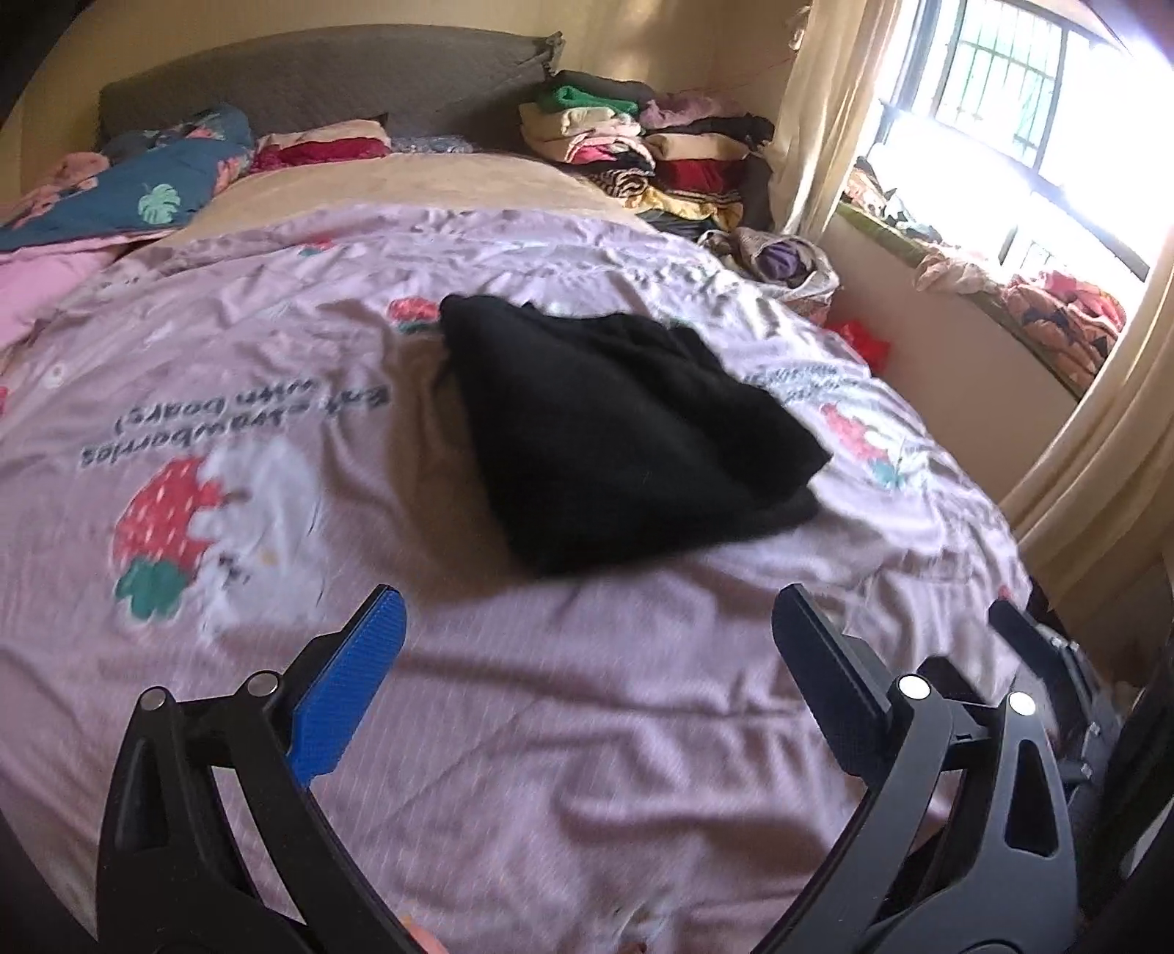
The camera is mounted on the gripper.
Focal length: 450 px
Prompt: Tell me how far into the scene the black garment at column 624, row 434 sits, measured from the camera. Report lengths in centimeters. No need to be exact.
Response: 23 centimeters.

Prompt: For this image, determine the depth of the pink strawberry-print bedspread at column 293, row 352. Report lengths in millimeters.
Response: 303 millimeters.

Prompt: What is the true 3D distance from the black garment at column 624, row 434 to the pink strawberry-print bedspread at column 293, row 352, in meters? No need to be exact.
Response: 0.28 meters.

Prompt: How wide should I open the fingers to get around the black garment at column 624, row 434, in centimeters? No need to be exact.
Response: 17 centimeters.

